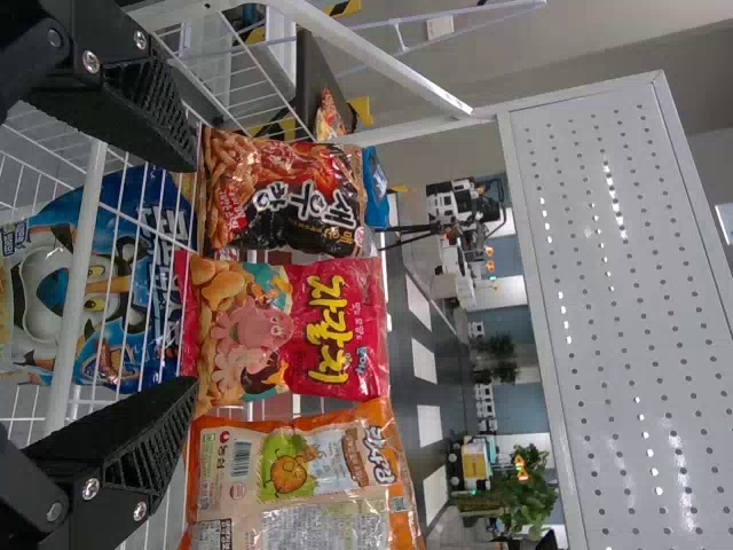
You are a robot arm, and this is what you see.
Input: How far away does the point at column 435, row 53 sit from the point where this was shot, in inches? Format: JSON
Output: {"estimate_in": 78.4}
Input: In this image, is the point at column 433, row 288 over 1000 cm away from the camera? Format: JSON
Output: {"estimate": false}
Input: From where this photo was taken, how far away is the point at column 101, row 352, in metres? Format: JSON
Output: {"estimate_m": 0.502}
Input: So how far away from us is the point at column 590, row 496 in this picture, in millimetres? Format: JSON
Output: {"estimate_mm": 417}
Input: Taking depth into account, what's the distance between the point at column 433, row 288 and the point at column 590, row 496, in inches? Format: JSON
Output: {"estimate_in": 279.6}
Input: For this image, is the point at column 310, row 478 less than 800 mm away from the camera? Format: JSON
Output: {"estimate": true}
